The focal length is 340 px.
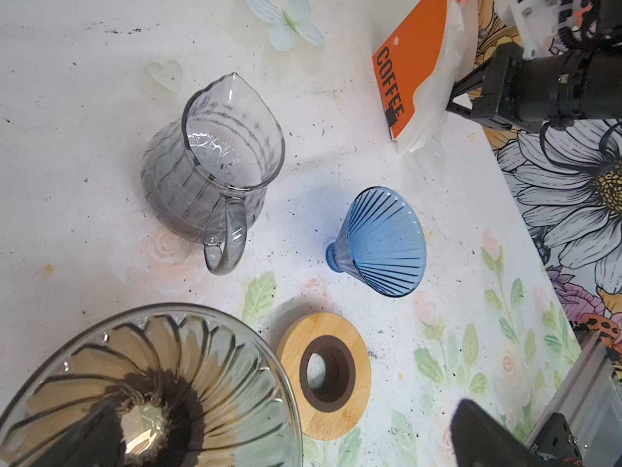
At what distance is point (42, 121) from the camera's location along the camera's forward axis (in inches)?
10.05

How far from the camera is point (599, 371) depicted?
62.2 centimetres

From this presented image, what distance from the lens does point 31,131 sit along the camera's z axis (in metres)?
0.25

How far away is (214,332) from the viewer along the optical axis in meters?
0.14

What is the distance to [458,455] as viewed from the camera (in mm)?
99

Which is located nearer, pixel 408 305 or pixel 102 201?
pixel 102 201

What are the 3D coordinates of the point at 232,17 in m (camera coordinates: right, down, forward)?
(-0.091, -0.232, 0.382)

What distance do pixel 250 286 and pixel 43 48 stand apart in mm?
258

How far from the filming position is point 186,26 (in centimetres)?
34.6

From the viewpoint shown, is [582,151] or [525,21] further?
[582,151]

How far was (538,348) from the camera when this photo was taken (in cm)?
54.3

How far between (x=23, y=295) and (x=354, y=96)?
16.09 inches

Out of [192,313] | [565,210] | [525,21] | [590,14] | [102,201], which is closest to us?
[192,313]

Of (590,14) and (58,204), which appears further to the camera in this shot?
(590,14)

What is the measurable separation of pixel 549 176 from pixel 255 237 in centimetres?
57.5

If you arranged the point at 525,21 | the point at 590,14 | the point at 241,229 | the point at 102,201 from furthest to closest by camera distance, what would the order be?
the point at 525,21 → the point at 590,14 → the point at 102,201 → the point at 241,229

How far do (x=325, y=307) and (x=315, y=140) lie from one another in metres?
0.18

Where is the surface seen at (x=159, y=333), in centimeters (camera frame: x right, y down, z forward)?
(-6.2, 3.8, 13.4)

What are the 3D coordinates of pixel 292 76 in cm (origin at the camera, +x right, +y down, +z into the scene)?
(-2.4, -17.8, 40.9)

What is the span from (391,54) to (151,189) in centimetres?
36.3

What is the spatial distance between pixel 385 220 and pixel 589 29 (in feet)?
0.80

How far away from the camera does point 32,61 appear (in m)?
0.26

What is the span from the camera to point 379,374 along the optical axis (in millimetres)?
371
